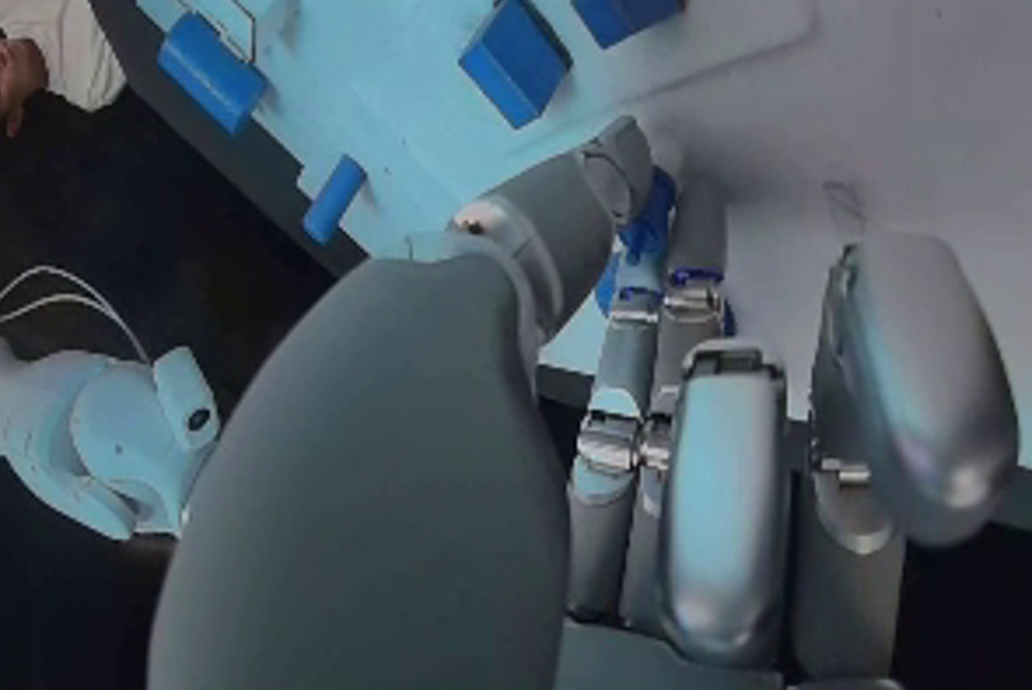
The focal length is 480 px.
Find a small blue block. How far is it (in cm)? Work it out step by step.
Location: (512, 61)
Edge pixels: (484, 21), (548, 95)
Size in pixels = √((548 - 484)² + (95 - 21)²) = 98 px
Actual size ≈ 2.1 cm
Depth = focal length · actual size / size in pixels = 480 · 2.1 / 98 = 10.3 cm
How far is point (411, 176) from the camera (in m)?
0.229
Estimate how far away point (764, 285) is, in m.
0.151
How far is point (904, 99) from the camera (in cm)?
7.5
